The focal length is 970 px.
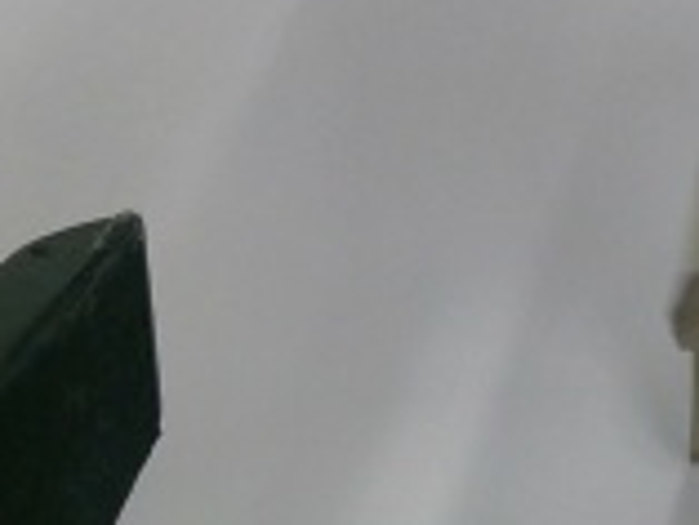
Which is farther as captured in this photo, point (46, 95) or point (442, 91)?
point (46, 95)

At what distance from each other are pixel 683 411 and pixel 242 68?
0.14 m

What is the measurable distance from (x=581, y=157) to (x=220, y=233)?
90 millimetres

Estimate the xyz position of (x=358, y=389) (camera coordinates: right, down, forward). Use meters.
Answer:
(0.003, 0.028, 0.222)

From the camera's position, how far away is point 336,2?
0.26 meters

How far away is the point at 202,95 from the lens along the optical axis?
256 mm

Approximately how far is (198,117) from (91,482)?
0.18m

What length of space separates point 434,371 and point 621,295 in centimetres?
4.6

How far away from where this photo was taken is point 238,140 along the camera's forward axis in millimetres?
250

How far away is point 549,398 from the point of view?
213mm

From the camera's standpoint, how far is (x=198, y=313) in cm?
23.6

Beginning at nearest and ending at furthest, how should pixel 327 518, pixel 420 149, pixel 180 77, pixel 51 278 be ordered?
1. pixel 51 278
2. pixel 327 518
3. pixel 420 149
4. pixel 180 77

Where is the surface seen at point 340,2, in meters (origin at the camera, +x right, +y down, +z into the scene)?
(-0.002, -0.070, 0.259)

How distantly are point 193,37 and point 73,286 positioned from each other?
0.19 metres

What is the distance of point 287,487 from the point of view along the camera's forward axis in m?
0.22

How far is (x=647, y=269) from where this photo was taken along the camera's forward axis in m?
0.22

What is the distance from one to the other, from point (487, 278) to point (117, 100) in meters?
0.11

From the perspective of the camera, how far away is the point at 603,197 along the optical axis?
225 millimetres

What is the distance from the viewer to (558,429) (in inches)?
8.29

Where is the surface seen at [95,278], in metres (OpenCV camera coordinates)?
(-0.022, 0.001, 0.088)

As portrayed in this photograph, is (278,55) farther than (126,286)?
Yes

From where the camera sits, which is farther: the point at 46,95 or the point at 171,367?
the point at 46,95

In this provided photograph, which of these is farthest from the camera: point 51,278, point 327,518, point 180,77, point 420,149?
point 180,77
